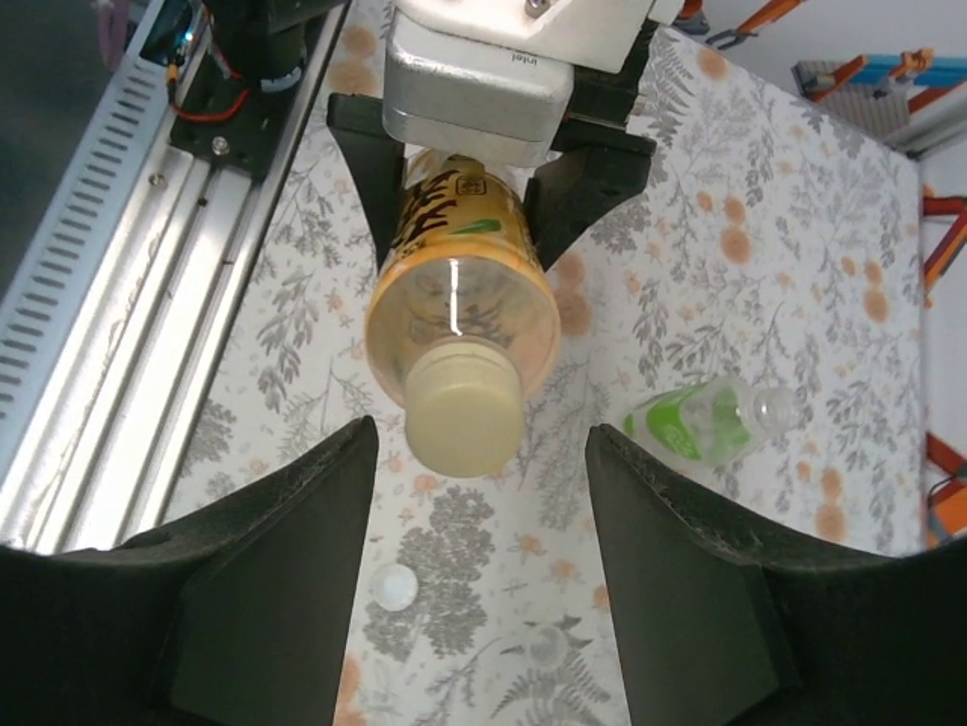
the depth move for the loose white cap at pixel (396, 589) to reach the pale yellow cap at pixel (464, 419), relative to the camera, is closer
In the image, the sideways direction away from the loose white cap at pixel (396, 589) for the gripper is right.
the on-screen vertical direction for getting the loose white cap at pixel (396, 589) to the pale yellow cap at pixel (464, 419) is up
